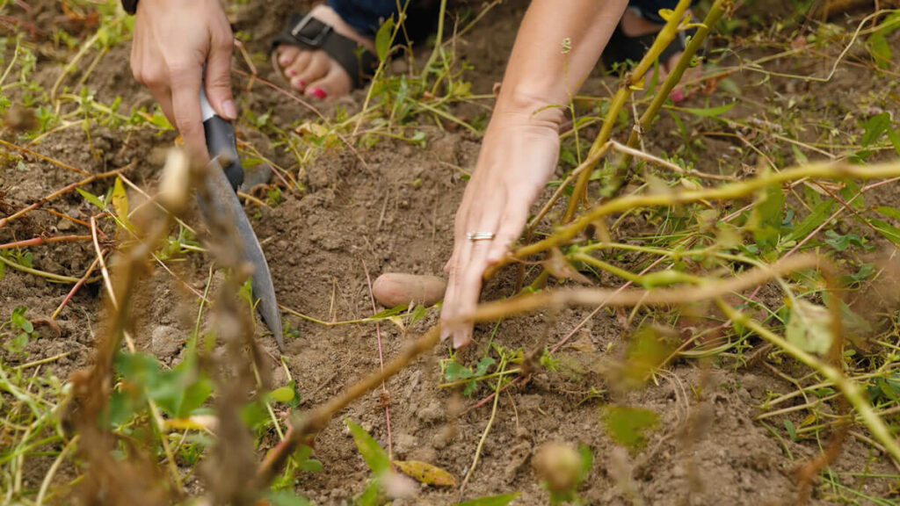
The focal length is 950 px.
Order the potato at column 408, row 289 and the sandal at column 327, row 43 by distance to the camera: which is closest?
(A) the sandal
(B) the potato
B
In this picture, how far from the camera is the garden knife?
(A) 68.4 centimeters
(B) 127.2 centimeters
A
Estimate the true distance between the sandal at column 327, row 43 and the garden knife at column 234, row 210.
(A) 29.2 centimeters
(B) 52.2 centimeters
A
